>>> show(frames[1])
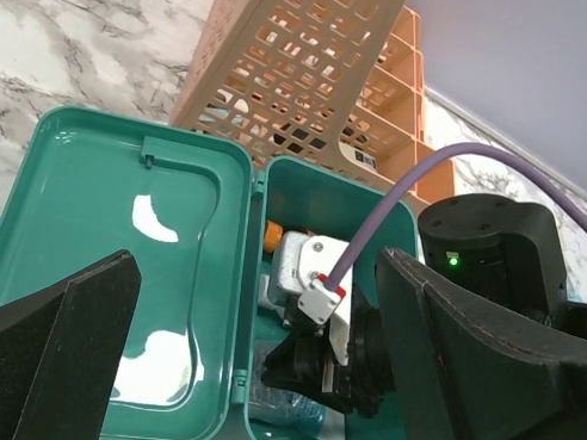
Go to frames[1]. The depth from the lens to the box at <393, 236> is 17.4 inches.
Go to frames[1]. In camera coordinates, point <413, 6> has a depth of 26.6 inches.
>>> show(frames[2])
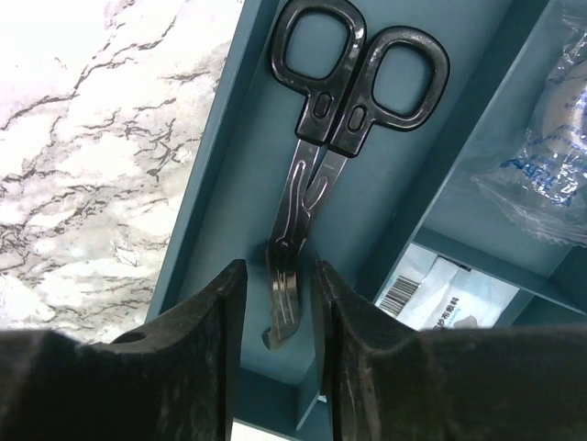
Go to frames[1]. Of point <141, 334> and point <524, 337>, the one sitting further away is point <141, 334>.
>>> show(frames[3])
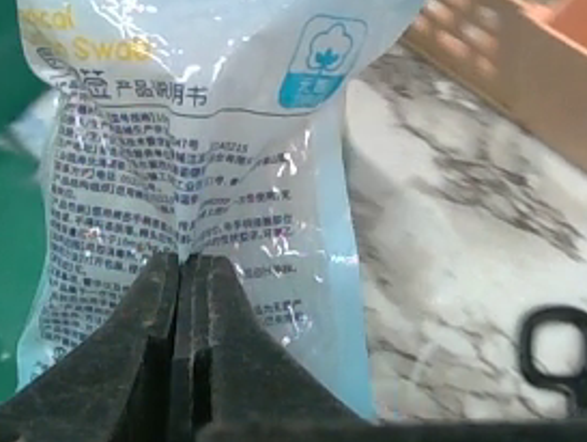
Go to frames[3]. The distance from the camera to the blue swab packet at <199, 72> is 5.0 inches.
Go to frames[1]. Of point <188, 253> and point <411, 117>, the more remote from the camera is point <411, 117>.
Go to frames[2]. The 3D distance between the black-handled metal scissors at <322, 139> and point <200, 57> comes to 2.1 inches.
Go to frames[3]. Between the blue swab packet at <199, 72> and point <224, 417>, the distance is 2.5 inches.
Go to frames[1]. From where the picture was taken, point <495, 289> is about 10.2 inches away.
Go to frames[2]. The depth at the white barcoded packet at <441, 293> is 6.1 inches.
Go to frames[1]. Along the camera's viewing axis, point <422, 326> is 4.2 inches out.
